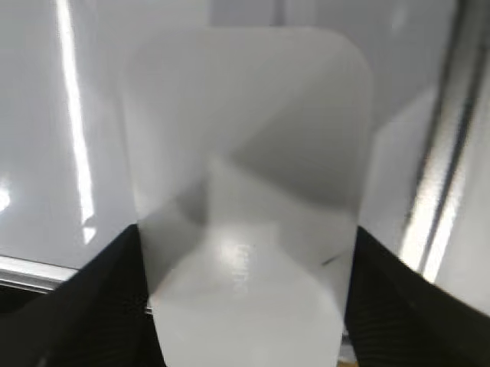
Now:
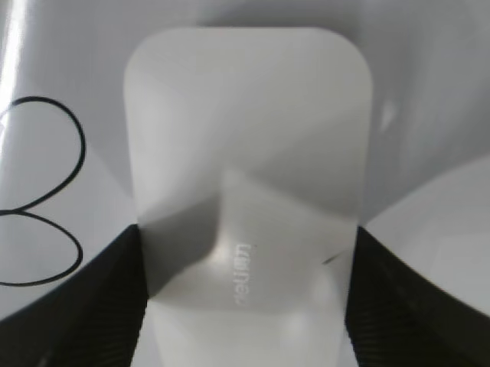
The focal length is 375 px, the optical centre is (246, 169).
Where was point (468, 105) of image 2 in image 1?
out of view
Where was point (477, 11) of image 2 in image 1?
out of view
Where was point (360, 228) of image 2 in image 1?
on the gripper
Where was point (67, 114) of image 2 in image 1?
out of view
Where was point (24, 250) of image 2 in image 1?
out of view
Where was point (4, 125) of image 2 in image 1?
out of view
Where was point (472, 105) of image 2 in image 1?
out of view
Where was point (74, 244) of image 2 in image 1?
out of view
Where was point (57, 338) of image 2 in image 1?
on the gripper
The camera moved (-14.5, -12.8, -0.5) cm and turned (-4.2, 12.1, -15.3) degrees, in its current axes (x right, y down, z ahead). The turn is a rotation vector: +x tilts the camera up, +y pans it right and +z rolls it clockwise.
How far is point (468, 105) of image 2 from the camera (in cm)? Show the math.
In image 1: out of view, so can't triangulate
Depth: about 11.4 cm
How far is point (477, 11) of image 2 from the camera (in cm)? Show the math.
In image 1: out of view, so can't triangulate
Depth: about 10.2 cm
